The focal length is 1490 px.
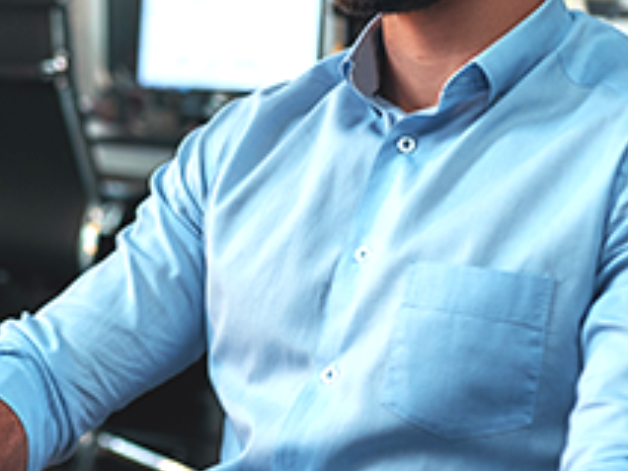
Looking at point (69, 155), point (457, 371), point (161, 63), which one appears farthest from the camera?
point (161, 63)

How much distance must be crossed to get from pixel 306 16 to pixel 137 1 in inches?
25.9

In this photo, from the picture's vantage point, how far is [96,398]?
1270 millimetres

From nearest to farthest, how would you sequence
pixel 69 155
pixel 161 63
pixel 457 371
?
pixel 457 371 → pixel 69 155 → pixel 161 63

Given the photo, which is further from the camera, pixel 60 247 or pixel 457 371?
pixel 60 247

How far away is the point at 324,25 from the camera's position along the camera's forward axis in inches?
146

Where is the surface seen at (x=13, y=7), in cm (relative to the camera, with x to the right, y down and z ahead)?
(-62, -47, 304)

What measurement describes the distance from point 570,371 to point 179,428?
2.60 meters

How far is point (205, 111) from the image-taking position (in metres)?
4.17

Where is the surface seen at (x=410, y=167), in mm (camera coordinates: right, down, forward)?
(77, -55, 1225)

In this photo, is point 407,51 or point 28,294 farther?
point 28,294

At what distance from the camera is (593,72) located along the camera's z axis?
4.04 feet

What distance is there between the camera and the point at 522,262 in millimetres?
1130

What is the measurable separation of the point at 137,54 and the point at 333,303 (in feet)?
9.98

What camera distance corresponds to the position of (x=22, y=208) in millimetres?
3265

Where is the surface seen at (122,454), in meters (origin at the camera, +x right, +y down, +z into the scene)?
(-0.45, 0.51, 3.50)

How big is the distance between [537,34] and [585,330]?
0.27m

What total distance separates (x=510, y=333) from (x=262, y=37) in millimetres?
2828

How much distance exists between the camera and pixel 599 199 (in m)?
1.12

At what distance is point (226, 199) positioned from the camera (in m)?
1.33

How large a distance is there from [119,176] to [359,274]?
2.78 meters

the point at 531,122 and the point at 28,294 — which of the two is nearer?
the point at 531,122

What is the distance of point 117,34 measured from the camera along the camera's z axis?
4316 millimetres
